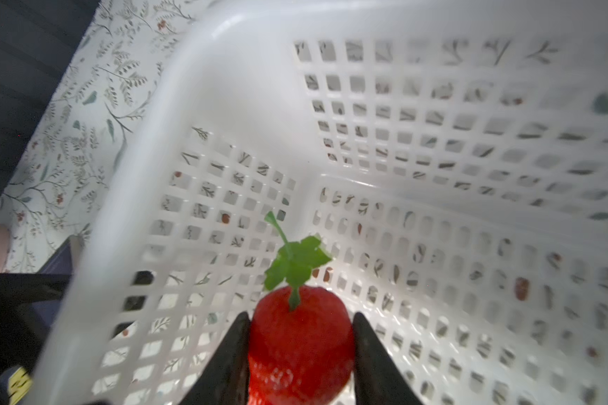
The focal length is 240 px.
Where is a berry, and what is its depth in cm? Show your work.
Pixel: (300, 346)
Opposite edges: (248, 345), (354, 345)
Apparent span = 354 − 248 = 106 px
Physical span ≈ 3.6 cm
Distance from the camera = focal length × physical span / apparent span = 240 × 3.6 / 106 = 8.2 cm
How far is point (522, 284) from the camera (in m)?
0.12
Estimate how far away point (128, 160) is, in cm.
8.7
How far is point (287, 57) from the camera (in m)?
0.10
